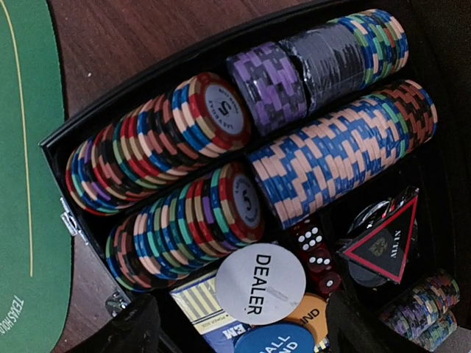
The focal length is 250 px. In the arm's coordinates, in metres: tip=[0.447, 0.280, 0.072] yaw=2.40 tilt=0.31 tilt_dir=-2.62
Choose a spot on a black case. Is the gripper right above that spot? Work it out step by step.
Black case: pixel (436, 168)
Where the gripper would land: (237, 277)
Error right in the picture ≈ 0.124 m
Error up in the picture ≈ 0.053 m
Picture right, in the arm's axes = (cos(yaw), sin(yaw)) = (cos(2.40), sin(2.40)) = (-0.737, 0.675)
Picture up, in the arm's axes = (-sin(yaw), cos(yaw)) = (-0.675, -0.737)
Move = error right × picture right + error up × picture up = 0.124 × (-0.737, 0.675) + 0.053 × (-0.675, -0.737) = (-0.127, 0.045) m
Goal = tip + move = (0.447, 0.280) + (-0.127, 0.045) = (0.320, 0.325) m
Distance to move = √((-0.127)² + 0.045²) = 0.135 m
Lined up (within 0.02 m)? 0.135 ≥ 0.02, so no
